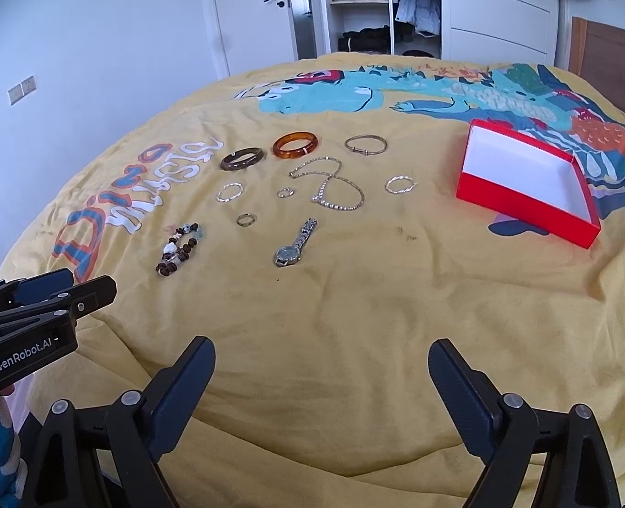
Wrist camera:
Query: How far away does the point at (500, 307) sit from the point where this was shot?
Options: 28 cm | 20 cm
Result: 20 cm
Query: I want to know how far the point at (296, 80) is from the camera.
Options: 25 cm | 80 cm | 145 cm | 45 cm
Result: 80 cm
Query: Okay, the point at (409, 321) versus the point at (170, 89): which one's closer to the camera?
Options: the point at (409, 321) | the point at (170, 89)
Result: the point at (409, 321)
Query: Tell me the distance between the camera and the point at (217, 87).
Options: 46 cm | 95 cm
Result: 95 cm
Query: distance camera the point at (511, 384)
Options: 28 cm | 16 cm
Result: 16 cm
Query: Estimate the camera's range to the point at (351, 450).
Options: 46 cm | 22 cm | 15 cm | 32 cm
Result: 15 cm
